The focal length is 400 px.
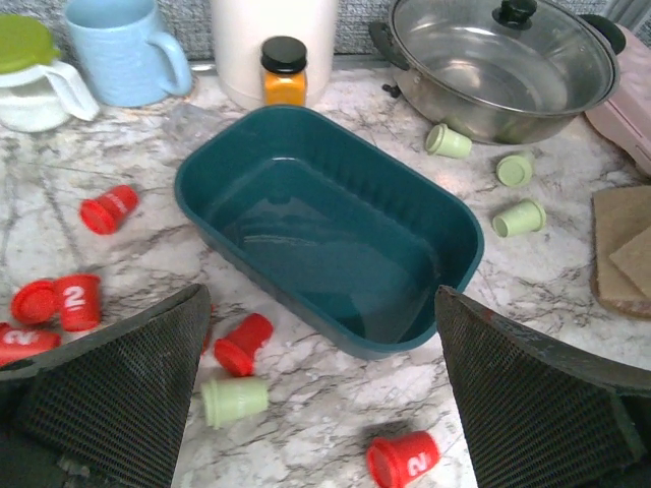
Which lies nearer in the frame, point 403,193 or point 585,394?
point 585,394

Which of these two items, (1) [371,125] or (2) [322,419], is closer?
(2) [322,419]

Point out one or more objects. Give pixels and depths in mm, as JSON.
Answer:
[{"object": "storage basket", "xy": [326, 224], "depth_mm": 390}]

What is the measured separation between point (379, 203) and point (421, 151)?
0.11m

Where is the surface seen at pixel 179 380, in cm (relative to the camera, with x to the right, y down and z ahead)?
(-4.4, 4.1, 12.0)

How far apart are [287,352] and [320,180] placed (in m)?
0.18

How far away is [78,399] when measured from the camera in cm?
7.2

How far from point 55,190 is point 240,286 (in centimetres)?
20.8

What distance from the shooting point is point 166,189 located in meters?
0.39

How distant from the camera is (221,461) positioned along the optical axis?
0.910 ft

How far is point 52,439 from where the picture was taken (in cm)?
6.5

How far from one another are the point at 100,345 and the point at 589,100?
1.751 feet

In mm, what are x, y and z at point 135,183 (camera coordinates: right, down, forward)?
(-188, -62, 394)

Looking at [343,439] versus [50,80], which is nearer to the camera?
[343,439]

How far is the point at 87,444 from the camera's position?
0.07 metres

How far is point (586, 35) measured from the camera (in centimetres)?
49.7

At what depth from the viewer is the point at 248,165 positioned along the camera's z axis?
0.40 meters

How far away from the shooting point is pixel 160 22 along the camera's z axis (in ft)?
1.32
